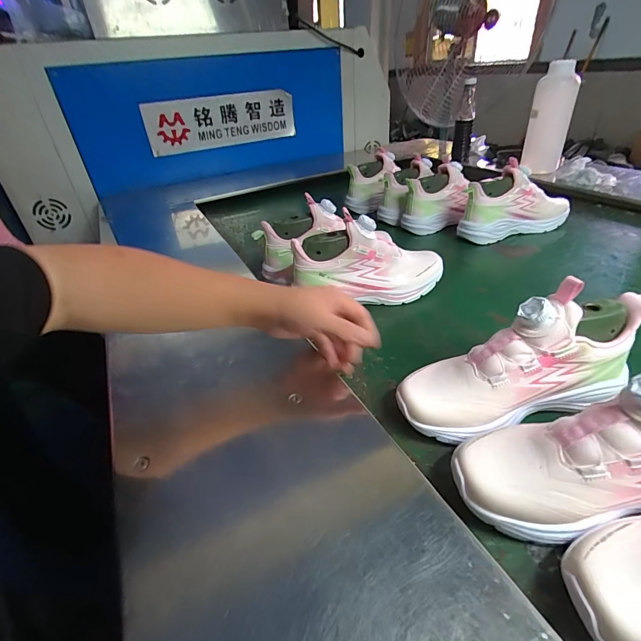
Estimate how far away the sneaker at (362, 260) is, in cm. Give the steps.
Opposite edges: (293, 239), (438, 281)
Actual size across the view ~ 23.2 cm
Size in pixels = sqrt((438 - 293)**2 + (281 - 239)**2) = 151 px
Focal length ~ 370 px
Depth = focal length * actual size / size in pixels = 370 * 23.2 / 151 = 56.8 cm
